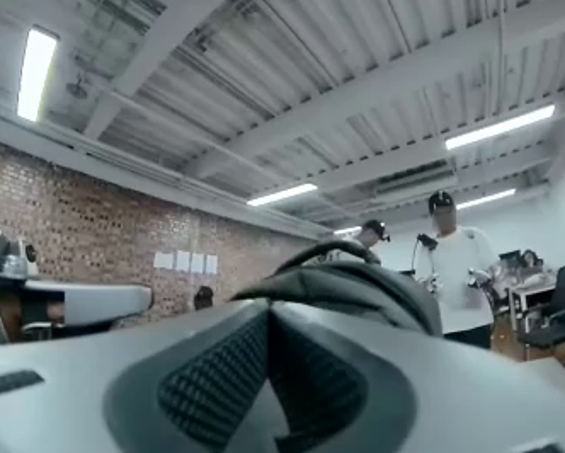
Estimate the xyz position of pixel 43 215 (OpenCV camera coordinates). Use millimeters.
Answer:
(-2923, 10, 2471)

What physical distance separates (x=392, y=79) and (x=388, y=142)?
155.3 cm

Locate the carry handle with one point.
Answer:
[322, 247]

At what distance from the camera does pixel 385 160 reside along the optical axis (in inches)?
146.10

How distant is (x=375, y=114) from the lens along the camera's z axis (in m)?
2.81

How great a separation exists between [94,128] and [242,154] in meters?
1.80

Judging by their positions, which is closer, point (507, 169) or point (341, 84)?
point (341, 84)

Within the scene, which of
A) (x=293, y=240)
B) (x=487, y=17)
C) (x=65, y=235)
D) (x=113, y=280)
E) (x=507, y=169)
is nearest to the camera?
(x=487, y=17)

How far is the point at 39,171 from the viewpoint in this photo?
243.3 centimetres

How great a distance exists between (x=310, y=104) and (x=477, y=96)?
6.856 feet

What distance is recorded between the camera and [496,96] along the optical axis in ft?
7.85

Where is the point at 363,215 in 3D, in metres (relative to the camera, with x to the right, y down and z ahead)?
(1.688, -0.199, 5.306)

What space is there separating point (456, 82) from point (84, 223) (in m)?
4.85

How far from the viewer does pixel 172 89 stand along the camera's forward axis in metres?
2.26

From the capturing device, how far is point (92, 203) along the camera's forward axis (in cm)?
300.0

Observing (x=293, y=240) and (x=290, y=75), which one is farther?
(x=293, y=240)

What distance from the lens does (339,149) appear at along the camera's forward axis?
356.7cm

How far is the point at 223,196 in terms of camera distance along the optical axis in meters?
4.18
